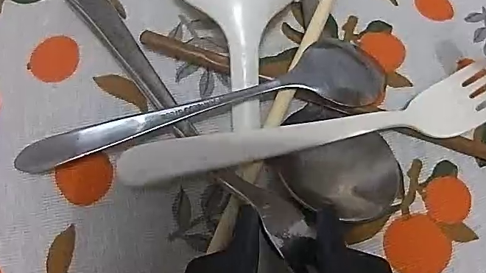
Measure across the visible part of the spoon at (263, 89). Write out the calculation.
Physical size ~ 11.5 cm
Edges: (70, 130), (373, 66)
Size in pixels = sqrt((373 - 70)**2 + (130 - 66)**2) = 310 px
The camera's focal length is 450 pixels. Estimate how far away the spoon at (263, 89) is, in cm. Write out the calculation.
Depth = focal length * physical size / size in pixels = 450 * 11.5 / 310 = 16.7 cm
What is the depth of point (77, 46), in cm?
16.2
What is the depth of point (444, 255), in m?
0.152
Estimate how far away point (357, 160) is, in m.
0.152
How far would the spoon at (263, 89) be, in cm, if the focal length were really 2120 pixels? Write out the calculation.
Depth = focal length * physical size / size in pixels = 2120 * 11.5 / 310 = 78.6 cm
